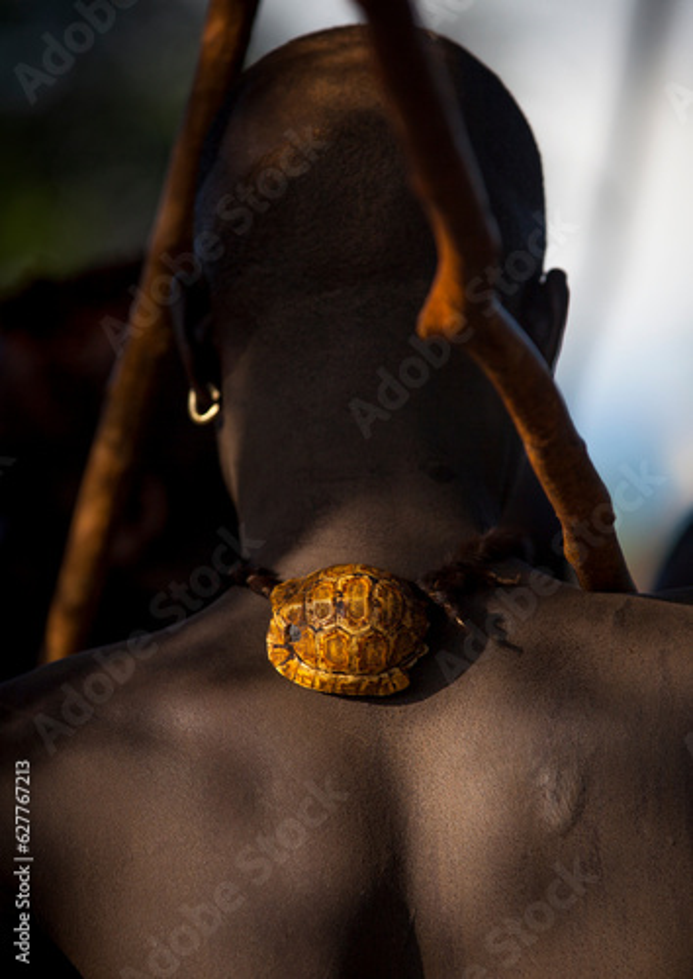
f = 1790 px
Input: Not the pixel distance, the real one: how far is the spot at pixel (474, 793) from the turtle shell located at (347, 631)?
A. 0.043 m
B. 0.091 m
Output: B
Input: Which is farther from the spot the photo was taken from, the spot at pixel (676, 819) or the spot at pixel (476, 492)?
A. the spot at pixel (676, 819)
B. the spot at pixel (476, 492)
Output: B
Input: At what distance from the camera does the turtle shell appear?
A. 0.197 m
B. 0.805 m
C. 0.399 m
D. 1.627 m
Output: B
